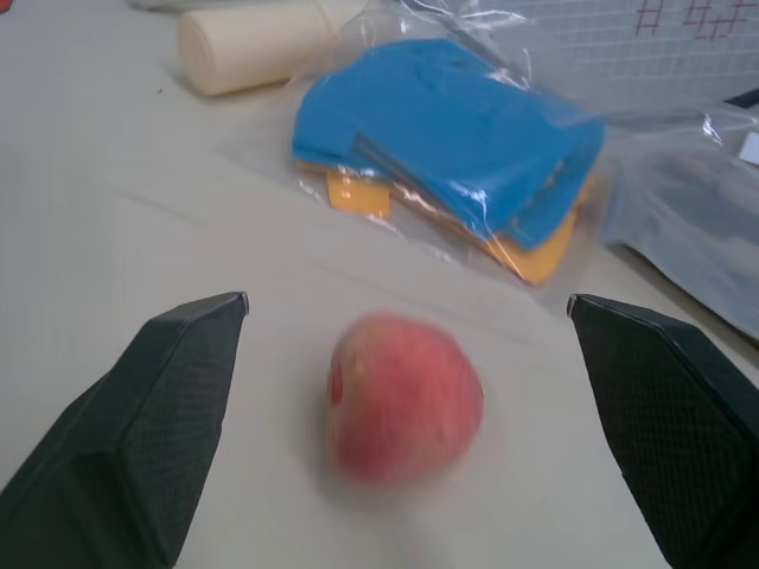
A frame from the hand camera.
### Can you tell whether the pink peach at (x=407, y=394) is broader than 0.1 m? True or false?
false

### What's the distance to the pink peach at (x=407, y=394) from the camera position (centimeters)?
The camera is 14 cm from the pink peach at (x=407, y=394).

